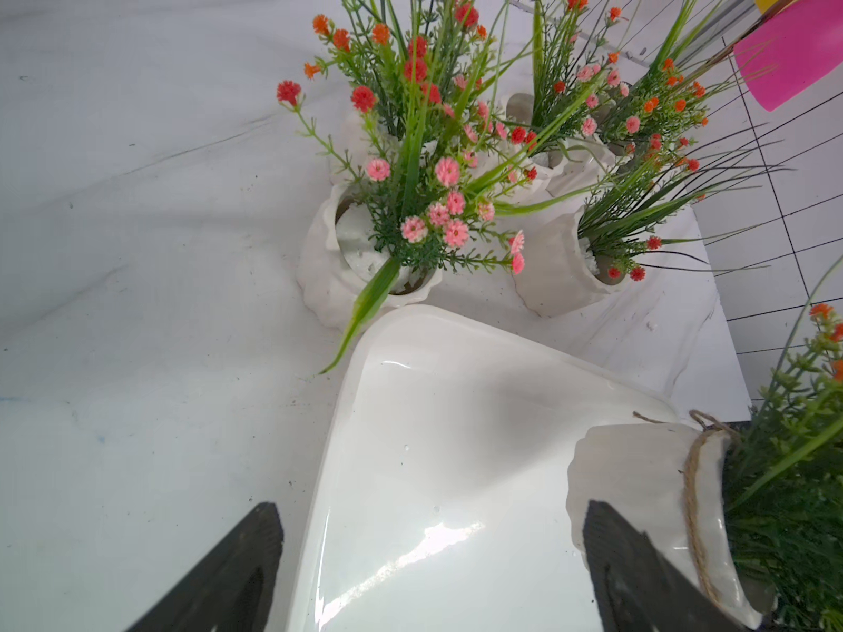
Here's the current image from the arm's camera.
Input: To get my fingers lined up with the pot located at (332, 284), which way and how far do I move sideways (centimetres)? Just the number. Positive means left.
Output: +5.5
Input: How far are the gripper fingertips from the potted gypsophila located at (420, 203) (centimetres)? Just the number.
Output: 12.6
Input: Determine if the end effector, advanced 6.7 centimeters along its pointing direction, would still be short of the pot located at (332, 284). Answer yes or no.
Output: yes
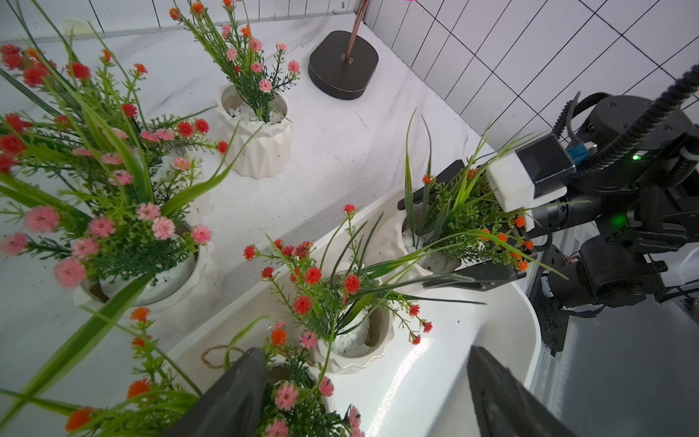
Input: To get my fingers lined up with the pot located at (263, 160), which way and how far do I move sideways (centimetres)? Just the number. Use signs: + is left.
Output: +12.1
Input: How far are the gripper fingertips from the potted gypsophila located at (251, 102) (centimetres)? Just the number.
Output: 27.5
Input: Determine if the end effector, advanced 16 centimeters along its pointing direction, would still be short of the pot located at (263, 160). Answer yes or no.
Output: yes
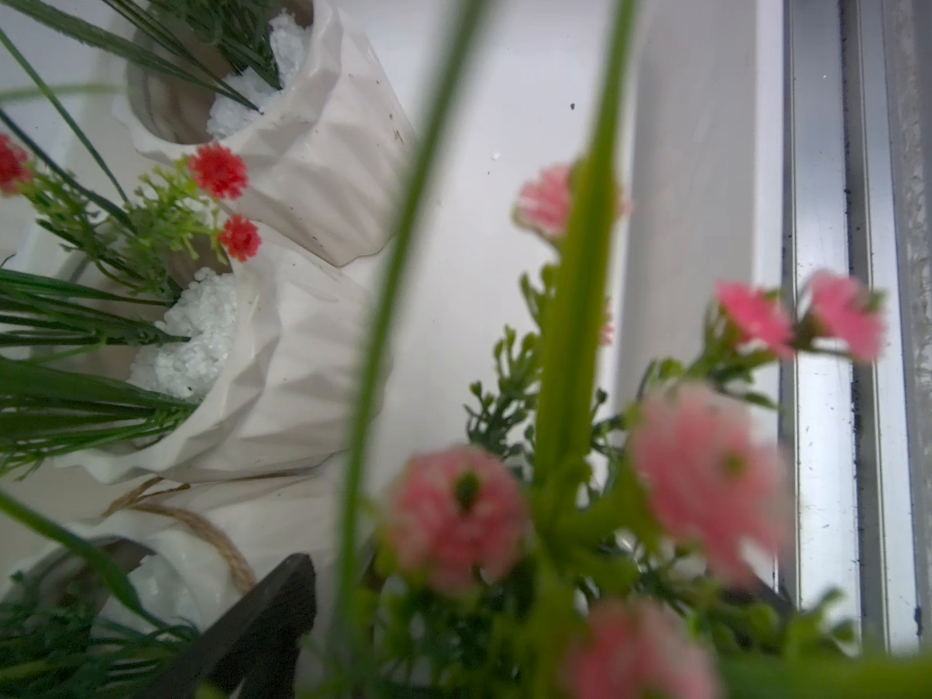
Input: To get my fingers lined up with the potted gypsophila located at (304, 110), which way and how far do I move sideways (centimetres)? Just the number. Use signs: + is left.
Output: +6.3
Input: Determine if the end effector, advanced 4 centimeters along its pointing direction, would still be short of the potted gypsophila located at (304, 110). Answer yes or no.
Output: yes
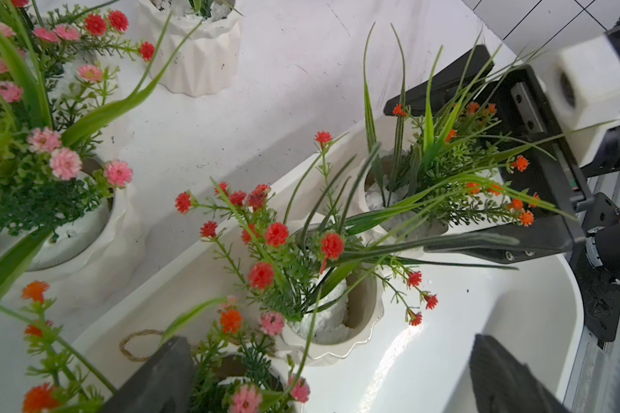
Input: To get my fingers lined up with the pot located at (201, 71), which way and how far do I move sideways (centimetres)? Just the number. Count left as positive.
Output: +11.0
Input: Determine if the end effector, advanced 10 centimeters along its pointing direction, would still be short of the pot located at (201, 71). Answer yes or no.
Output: yes
